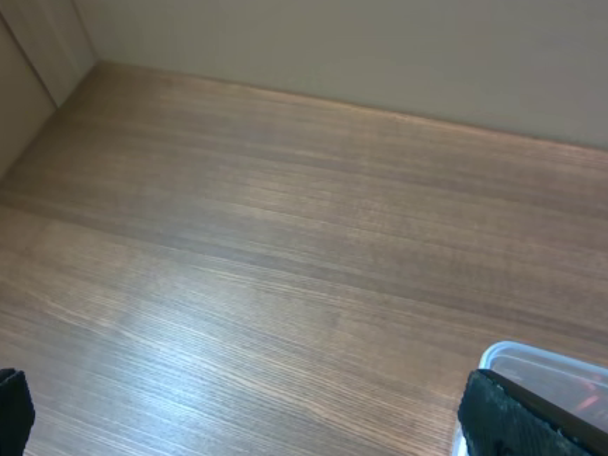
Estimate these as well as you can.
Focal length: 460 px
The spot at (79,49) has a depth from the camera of 24.6 in.
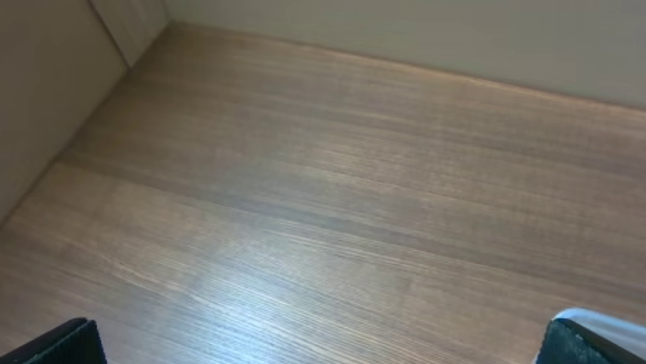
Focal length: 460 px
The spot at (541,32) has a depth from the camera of 19.2 in.
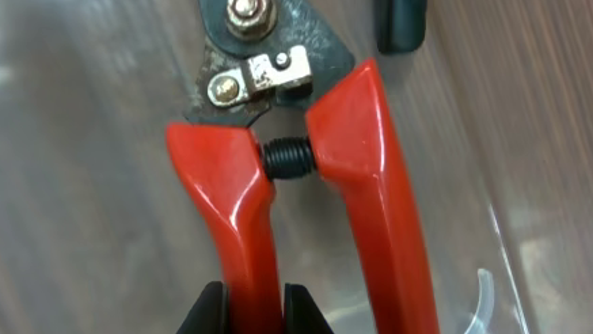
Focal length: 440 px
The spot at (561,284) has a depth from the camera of 6.3 in.
